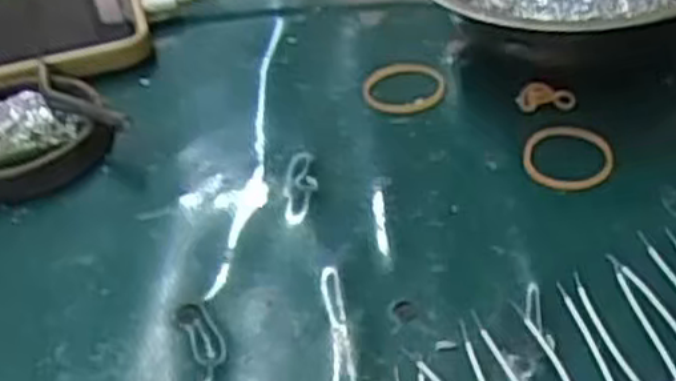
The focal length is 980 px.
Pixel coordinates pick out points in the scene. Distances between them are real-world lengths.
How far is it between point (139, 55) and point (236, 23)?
55 mm

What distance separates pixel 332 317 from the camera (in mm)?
285

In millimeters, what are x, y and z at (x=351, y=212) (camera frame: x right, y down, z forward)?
(5, 7, 322)

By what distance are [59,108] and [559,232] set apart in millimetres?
196

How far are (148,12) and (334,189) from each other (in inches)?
6.40

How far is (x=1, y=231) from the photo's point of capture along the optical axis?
0.342m

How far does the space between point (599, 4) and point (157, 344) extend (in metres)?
0.209

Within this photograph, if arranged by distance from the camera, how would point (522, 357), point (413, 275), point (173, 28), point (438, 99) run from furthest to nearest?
1. point (173, 28)
2. point (438, 99)
3. point (413, 275)
4. point (522, 357)

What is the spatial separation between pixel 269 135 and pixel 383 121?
4.2cm

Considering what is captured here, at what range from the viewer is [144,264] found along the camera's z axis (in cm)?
31.7

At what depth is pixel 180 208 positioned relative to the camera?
336 millimetres

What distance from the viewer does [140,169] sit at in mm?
363

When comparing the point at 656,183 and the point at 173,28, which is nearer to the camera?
the point at 656,183

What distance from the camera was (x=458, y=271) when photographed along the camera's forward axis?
292mm

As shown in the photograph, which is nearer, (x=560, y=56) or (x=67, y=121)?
(x=560, y=56)

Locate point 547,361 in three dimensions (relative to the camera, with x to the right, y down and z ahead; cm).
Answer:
(5.6, 4.5, 25.6)

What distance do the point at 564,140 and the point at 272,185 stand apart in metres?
0.101

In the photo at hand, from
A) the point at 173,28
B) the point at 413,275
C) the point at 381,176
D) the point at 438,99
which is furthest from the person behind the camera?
the point at 173,28

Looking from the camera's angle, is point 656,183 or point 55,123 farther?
point 55,123

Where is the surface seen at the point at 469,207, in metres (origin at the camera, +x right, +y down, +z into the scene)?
(0.042, 0.005, 0.315)

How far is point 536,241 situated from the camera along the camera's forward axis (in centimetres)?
29.5

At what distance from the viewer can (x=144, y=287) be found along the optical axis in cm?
30.8

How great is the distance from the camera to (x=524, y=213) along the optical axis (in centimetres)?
30.7
